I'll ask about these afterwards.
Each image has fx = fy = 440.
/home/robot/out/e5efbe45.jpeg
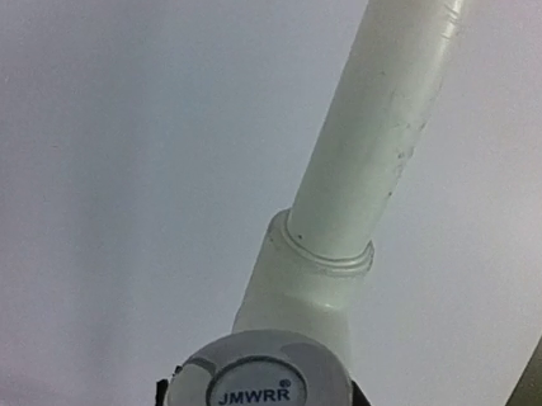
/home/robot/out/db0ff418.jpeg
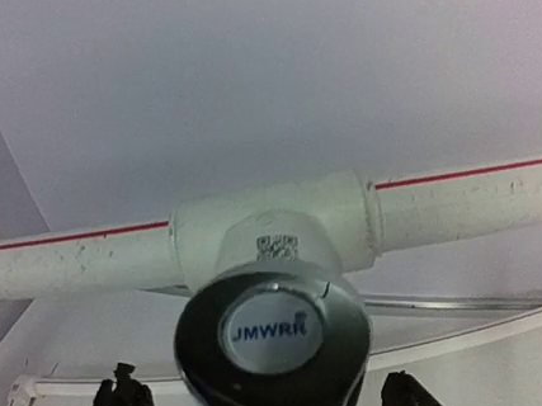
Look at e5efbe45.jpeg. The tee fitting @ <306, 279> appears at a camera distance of 125 millimeters.
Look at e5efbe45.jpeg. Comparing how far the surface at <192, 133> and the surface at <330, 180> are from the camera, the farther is the surface at <192, 133>.
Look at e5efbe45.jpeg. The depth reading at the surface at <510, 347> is 595 millimeters.
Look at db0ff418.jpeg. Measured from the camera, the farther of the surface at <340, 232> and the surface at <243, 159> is the surface at <243, 159>.
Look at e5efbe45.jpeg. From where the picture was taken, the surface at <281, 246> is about 128 millimeters away.
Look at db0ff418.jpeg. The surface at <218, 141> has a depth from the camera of 551 millimeters.
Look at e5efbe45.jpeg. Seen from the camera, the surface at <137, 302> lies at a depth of 515 millimeters.
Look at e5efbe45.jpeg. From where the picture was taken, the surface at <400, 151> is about 106 millimeters away.
